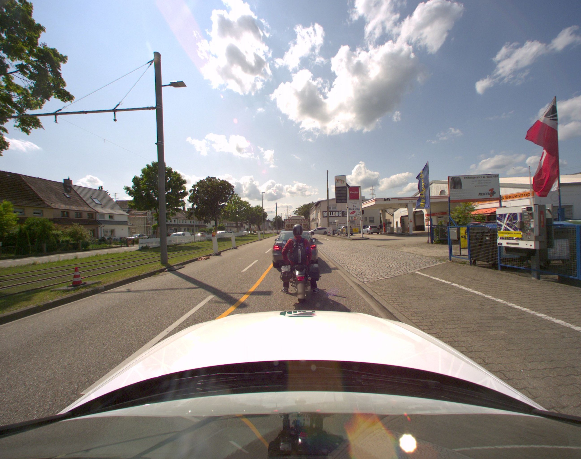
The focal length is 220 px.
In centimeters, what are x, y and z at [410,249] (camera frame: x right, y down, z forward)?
(662, 122, 1240)

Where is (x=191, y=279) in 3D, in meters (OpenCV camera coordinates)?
(-3.36, 1.65, 7.07)

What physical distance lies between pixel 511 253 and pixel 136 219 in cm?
5896

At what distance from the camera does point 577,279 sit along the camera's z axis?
15.5 ft

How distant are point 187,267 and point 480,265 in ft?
38.5

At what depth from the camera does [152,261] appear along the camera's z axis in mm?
11889

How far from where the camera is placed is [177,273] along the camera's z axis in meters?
8.40

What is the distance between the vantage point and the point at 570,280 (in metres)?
4.80

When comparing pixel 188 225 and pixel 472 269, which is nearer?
pixel 472 269

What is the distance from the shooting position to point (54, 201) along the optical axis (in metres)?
31.4

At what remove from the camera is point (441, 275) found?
20.3 feet

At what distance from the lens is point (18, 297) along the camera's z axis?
18.5 feet

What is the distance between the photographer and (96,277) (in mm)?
8164

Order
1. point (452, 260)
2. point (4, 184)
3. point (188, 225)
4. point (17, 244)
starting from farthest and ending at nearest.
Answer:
point (188, 225), point (4, 184), point (17, 244), point (452, 260)

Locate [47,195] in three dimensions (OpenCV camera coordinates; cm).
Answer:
(-3563, -469, 3141)

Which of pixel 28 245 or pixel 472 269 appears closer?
pixel 472 269

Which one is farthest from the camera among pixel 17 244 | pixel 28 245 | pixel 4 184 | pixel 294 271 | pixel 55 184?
pixel 55 184

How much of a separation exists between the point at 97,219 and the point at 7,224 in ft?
54.0

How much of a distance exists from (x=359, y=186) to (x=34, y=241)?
117ft

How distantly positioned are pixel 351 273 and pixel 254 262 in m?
4.87

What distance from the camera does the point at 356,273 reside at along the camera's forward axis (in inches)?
281

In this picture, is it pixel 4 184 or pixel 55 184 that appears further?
pixel 55 184

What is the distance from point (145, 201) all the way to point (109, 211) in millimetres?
24830
